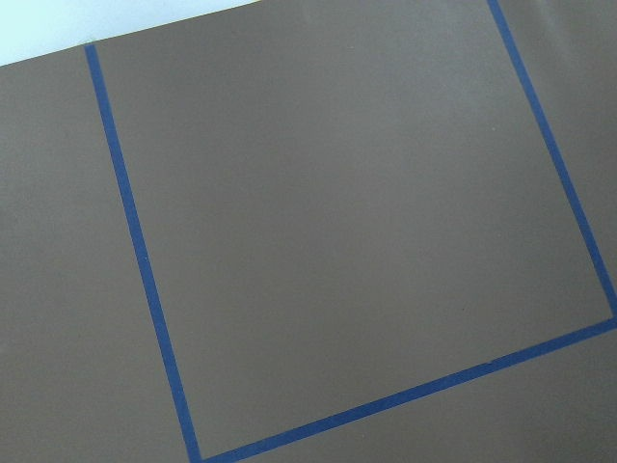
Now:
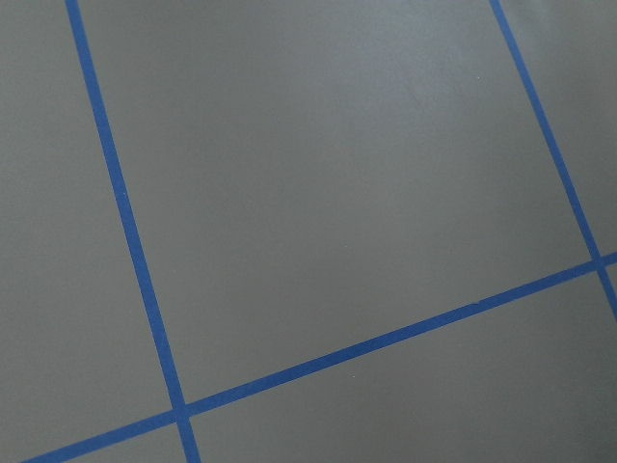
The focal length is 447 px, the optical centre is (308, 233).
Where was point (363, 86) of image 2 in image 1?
[374, 144]
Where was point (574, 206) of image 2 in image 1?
[594, 261]
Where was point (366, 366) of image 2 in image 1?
[375, 425]
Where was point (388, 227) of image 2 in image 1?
[397, 286]
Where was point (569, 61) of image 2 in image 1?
[592, 106]
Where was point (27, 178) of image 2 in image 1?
[59, 246]
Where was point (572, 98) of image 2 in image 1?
[594, 146]
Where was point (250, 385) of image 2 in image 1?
[261, 442]
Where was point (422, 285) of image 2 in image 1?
[432, 344]
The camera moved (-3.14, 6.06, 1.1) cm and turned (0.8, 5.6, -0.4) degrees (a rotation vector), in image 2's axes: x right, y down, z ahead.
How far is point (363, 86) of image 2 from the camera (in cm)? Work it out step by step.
Same point in image 1: (374, 144)
Lens distortion: small
Corrected for the turn = (374, 144) rotated by (-0.8, -5.6, 0.4) degrees = (330, 152)
Shift in y = 152 - 86 = 66 px
Pixels from centre = 152 - 233 = -81 px
Depth = (focal length · move down - pixels from centre · move ahead) / shift = (447 · 6.06 - (-81) · 1.1) / 66 = (2708.82 - (-89.1)) / 66 = 2797.92 / 66 = 42.4 cm
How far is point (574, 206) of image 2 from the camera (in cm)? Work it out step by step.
Same point in image 1: (594, 261)
Lens distortion: small
Corrected for the turn = (594, 261) rotated by (-0.8, -5.6, 0.4) degrees = (536, 267)
Shift in y = 267 - 206 = 61 px
Pixels from centre = 267 - 233 = 34 px
Depth = (focal length · move down - pixels from centre · move ahead) / shift = (447 · 6.06 - 34 · 1.1) / 61 = (2708.82 - 37.4) / 61 = 2671.42 / 61 = 43.8 cm
